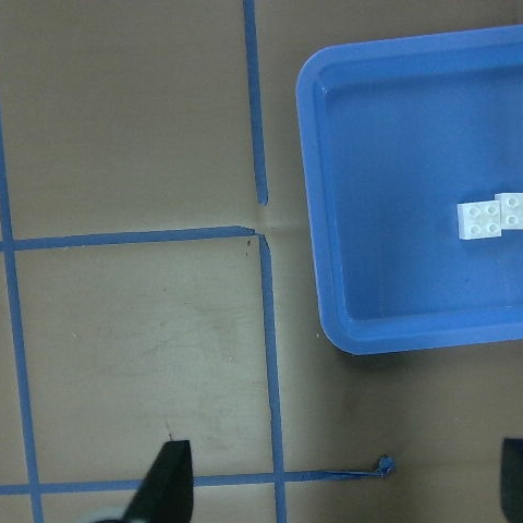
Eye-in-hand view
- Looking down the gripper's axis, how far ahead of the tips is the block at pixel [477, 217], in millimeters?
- 296 millimeters
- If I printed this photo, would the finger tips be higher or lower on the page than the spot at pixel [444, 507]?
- higher
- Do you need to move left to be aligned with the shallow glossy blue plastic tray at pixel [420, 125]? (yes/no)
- no
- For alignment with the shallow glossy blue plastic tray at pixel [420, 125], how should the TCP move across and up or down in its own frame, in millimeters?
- right: 85 millimeters, up: 148 millimeters
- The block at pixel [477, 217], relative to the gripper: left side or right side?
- right
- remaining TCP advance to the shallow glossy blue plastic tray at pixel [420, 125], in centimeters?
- 31.7 centimeters
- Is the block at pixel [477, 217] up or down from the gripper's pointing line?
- up
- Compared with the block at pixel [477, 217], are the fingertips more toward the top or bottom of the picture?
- bottom
